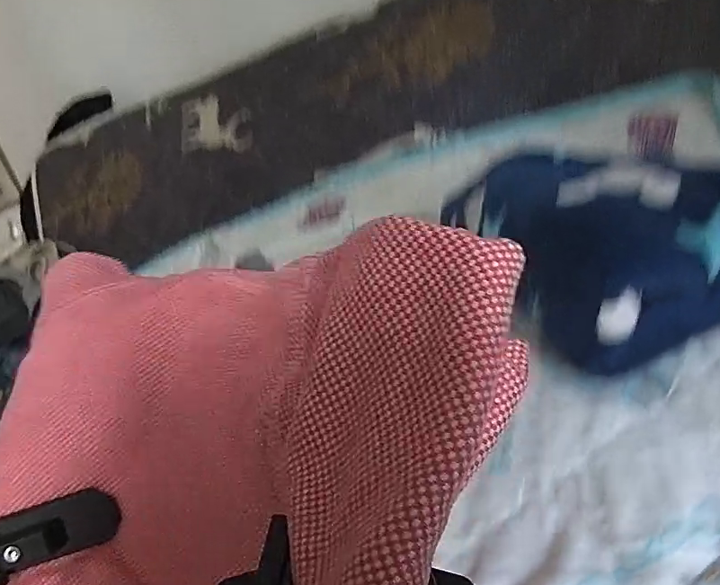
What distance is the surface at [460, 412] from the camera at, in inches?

3.5

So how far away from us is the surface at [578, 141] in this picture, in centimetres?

80.2

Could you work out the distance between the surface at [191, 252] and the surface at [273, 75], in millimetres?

500

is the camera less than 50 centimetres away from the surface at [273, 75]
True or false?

False

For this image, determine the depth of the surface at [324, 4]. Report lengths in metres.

1.271

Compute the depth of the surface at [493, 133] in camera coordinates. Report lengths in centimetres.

88.6

